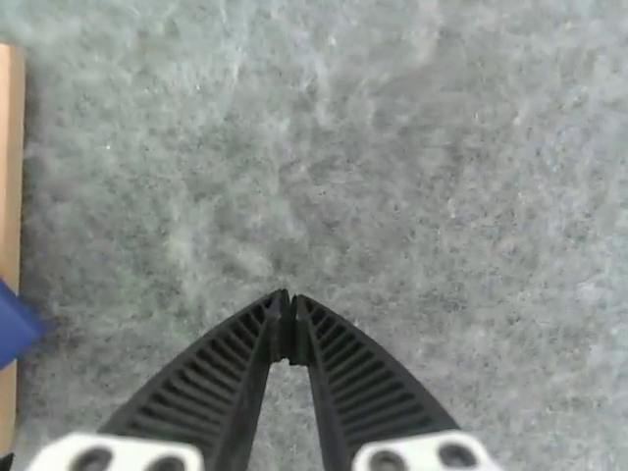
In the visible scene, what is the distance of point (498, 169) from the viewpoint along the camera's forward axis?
15.8cm

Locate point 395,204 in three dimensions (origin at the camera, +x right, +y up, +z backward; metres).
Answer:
(0.025, 0.011, -0.154)

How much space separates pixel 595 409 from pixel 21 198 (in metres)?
0.21

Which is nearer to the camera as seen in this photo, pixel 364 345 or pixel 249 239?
pixel 364 345

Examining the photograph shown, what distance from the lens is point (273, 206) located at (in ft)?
0.49

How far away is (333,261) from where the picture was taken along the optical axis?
15.2cm

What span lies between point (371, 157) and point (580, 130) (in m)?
0.08

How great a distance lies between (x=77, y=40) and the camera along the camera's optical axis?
14.3 centimetres

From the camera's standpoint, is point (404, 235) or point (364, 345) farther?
point (404, 235)

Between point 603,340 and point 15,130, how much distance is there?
21.1cm

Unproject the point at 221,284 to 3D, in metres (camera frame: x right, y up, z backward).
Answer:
(-0.034, -0.016, -0.148)

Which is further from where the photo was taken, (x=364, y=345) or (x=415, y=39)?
(x=415, y=39)

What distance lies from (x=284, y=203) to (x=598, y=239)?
11.5 cm

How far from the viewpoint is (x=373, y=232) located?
0.15 metres

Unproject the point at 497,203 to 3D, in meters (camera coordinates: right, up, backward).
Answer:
(0.062, 0.012, -0.158)

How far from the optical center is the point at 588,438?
0.531 ft

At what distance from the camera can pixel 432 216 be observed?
0.510 feet

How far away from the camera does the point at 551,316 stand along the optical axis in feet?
0.53

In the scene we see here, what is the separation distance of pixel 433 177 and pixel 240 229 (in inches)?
2.72

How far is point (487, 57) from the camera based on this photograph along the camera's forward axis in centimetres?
15.7

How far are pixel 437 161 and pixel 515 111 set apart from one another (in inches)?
1.34
